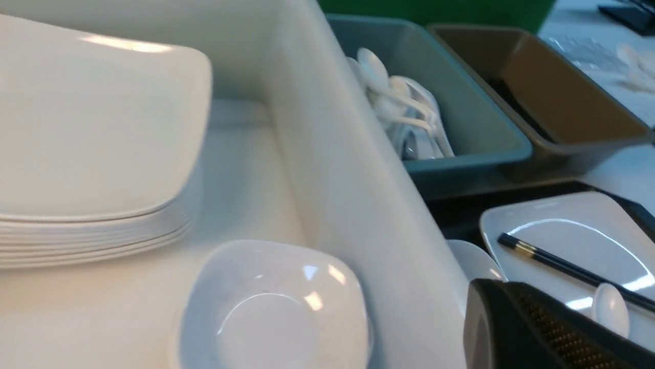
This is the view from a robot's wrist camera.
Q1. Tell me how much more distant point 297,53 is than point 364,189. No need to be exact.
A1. 144 mm.

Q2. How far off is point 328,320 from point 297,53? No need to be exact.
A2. 299 mm.

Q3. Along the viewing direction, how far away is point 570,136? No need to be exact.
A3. 729 mm.

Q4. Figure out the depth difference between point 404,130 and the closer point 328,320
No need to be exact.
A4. 170 mm.

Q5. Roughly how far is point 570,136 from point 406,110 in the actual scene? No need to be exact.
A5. 351 mm.

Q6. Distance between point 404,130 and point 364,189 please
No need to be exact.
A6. 174 mm.

